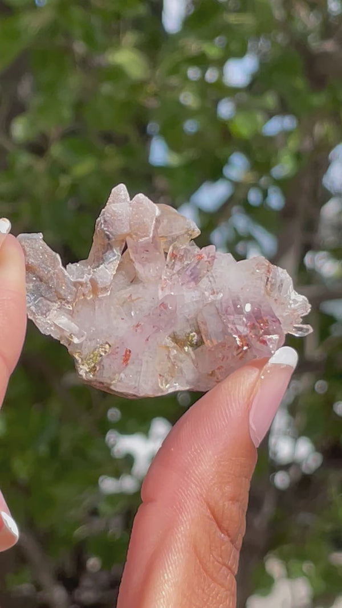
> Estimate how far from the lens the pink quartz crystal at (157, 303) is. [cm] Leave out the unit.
15.5
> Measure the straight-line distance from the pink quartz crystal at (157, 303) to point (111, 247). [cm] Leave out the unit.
1.2
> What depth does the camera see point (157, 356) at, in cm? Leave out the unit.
15.7
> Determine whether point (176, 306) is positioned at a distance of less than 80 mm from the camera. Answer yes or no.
No.
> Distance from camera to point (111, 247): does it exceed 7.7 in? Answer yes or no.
No.
